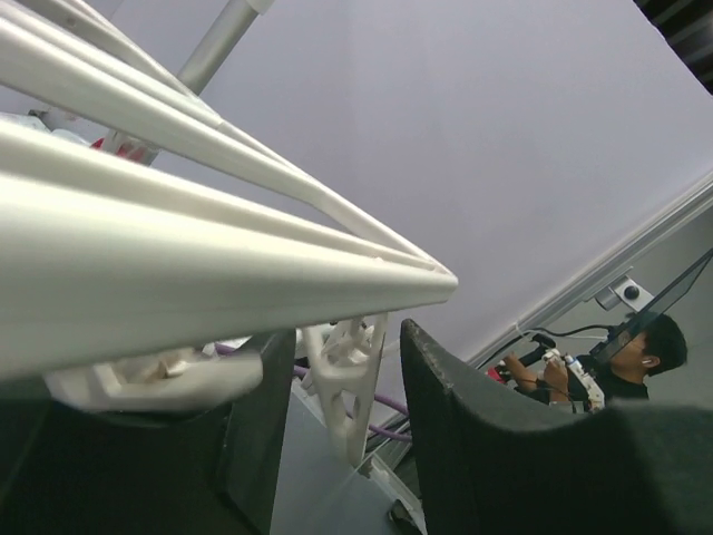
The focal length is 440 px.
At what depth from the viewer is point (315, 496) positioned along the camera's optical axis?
785 millimetres

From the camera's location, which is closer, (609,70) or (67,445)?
(67,445)

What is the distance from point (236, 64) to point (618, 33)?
689mm

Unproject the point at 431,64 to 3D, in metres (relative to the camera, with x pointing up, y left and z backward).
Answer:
(0.375, -0.152, -0.786)

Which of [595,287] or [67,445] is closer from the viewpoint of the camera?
[67,445]

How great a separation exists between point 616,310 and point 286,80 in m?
0.747

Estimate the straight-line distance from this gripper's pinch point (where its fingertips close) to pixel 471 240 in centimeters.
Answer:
73.5

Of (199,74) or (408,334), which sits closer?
(408,334)

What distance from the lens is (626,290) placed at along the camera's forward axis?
2.489 ft

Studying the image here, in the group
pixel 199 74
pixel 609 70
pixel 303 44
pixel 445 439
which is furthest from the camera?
pixel 303 44

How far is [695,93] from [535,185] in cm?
28.2

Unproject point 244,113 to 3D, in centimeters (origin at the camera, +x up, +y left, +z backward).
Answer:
(32.2, 21.0, -88.6)

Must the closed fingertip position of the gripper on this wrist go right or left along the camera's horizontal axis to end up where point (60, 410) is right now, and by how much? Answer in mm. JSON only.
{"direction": "left", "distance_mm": 24}

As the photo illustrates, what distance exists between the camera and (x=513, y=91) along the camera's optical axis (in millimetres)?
767

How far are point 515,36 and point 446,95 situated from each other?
0.481ft

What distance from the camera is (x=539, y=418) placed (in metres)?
0.065

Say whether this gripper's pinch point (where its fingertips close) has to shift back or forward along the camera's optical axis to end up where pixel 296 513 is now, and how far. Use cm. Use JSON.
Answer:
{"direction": "forward", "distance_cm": 57.6}

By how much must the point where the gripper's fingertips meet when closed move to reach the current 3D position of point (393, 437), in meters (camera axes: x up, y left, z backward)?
(-0.328, -0.097, -0.760)

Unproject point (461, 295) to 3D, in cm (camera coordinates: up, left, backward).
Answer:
(-4.8, -22.6, -86.6)

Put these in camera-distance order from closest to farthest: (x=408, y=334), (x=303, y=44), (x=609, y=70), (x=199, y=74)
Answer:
(x=408, y=334), (x=199, y=74), (x=609, y=70), (x=303, y=44)

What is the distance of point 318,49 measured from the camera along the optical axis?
825 millimetres

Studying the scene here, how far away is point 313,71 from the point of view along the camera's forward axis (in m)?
0.837

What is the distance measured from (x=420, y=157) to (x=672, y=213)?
44.4 cm

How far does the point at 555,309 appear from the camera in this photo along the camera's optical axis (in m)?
0.810

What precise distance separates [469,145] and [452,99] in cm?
8.8

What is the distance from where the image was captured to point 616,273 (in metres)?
0.772

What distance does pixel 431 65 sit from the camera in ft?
2.580
